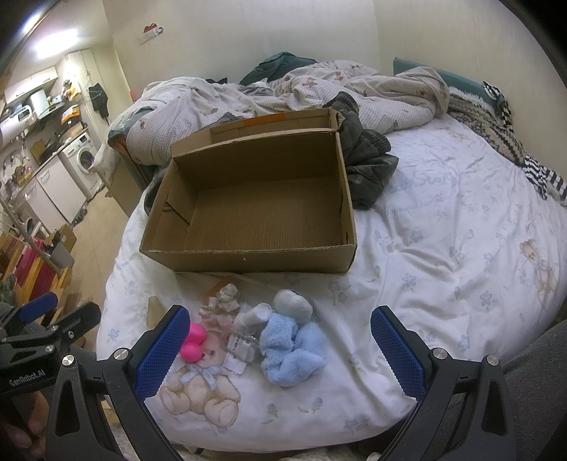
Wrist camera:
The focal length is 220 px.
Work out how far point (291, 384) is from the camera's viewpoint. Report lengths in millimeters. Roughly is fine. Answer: 190 millimeters.
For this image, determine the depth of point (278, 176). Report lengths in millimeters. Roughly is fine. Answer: 381 millimeters.
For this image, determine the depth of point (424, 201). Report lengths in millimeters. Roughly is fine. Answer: 338 millimeters.
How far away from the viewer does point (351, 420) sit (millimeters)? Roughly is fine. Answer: 170 millimeters.
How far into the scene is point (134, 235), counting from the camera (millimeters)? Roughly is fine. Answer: 425 millimeters.
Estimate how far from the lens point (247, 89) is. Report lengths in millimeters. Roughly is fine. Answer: 981 millimeters.
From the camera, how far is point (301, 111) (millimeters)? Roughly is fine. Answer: 416 millimeters.
